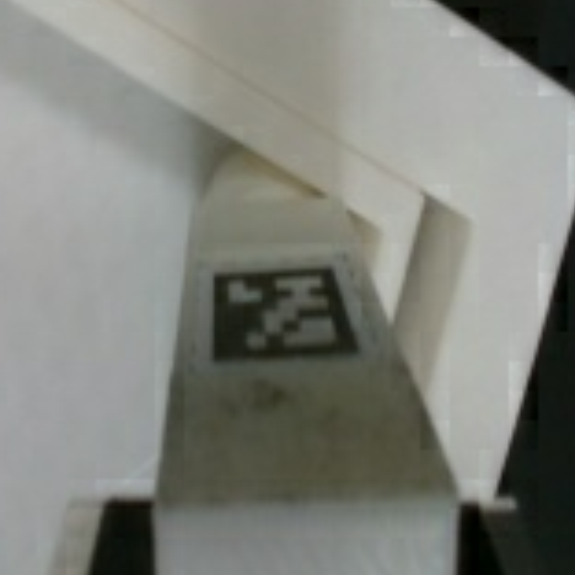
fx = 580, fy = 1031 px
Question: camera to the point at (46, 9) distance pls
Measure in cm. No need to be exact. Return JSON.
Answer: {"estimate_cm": 11}

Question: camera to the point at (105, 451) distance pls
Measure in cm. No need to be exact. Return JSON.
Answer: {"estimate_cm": 15}

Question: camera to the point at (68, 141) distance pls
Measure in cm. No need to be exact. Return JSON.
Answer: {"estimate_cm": 14}

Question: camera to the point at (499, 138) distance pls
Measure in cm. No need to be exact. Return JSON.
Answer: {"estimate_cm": 12}

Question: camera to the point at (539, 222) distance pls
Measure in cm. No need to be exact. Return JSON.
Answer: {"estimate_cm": 13}

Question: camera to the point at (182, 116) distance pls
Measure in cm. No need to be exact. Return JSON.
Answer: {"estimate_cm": 14}

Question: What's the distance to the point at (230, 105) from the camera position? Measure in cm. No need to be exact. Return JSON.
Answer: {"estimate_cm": 11}

